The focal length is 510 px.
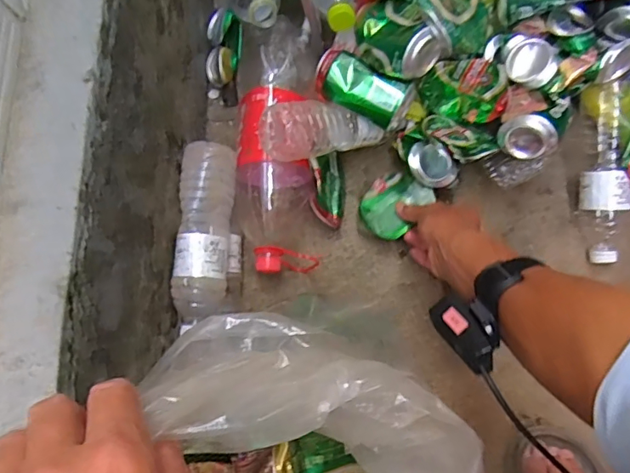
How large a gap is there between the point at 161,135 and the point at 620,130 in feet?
1.816

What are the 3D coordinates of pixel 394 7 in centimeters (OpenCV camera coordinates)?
(9.5, -27.1, 60.0)

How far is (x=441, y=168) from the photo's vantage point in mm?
640

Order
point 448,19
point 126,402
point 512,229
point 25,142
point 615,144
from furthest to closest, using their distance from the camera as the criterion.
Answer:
point 512,229
point 615,144
point 448,19
point 25,142
point 126,402

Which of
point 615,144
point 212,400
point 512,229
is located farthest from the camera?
point 512,229

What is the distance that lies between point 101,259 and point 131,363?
0.115 m

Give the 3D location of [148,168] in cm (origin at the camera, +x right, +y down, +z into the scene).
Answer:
(-16.4, -6.8, 51.0)

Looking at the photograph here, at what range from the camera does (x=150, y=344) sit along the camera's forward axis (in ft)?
1.705

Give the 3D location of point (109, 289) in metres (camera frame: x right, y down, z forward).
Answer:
(-0.169, 0.044, 0.427)

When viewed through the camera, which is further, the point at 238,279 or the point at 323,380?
the point at 238,279

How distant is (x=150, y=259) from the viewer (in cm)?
51.8

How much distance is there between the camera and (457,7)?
0.565m

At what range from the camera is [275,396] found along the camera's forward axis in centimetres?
28.8

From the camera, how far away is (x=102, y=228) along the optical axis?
412mm

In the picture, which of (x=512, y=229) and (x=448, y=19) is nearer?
(x=448, y=19)

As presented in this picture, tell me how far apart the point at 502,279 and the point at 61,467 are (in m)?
0.342

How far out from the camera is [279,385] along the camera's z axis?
29.3 cm

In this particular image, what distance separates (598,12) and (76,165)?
0.604m

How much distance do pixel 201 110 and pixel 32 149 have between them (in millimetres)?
346

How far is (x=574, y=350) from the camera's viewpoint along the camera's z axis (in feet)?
1.092

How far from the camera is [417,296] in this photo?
669mm

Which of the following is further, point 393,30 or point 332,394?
point 393,30

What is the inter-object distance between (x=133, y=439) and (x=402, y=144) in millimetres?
531
